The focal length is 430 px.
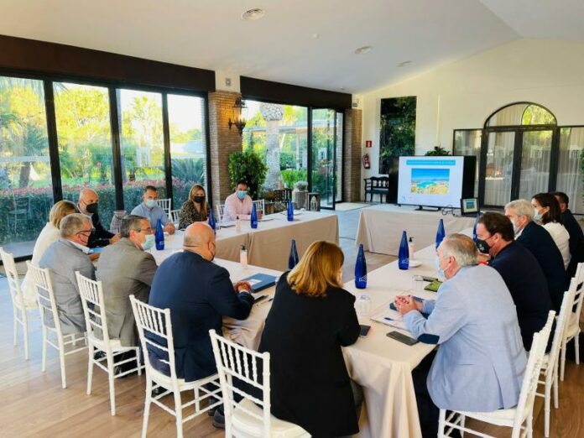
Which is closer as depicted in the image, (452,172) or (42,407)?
(42,407)

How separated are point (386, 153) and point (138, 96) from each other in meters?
7.48

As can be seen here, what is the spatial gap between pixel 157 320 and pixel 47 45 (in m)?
5.18

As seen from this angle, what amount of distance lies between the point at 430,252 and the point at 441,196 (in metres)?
3.15

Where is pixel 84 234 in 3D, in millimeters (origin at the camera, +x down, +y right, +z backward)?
(115, -1545, -3195)

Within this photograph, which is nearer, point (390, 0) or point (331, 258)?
point (331, 258)

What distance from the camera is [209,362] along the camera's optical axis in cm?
243

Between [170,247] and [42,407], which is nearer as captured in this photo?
[42,407]

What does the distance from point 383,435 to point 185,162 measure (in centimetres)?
702

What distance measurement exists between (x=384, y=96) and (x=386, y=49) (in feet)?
11.5

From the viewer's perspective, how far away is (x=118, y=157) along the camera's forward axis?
716 centimetres

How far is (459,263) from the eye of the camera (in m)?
2.07

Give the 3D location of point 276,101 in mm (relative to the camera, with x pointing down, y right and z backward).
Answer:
(-2714, -360, -9961)

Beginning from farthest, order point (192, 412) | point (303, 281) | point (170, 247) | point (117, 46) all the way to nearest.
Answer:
point (117, 46), point (170, 247), point (192, 412), point (303, 281)

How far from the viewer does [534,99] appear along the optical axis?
33.3 feet

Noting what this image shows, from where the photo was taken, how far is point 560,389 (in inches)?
121

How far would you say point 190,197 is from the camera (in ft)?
17.3

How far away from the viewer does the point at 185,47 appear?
6867mm

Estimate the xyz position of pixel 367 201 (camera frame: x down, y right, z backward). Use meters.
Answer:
(-0.52, 2.29, -12.95)

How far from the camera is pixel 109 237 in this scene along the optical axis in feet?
15.0

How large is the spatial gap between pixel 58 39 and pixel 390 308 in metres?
5.86

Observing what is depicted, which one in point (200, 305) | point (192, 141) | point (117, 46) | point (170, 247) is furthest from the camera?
point (192, 141)

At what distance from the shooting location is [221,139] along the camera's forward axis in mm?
8477
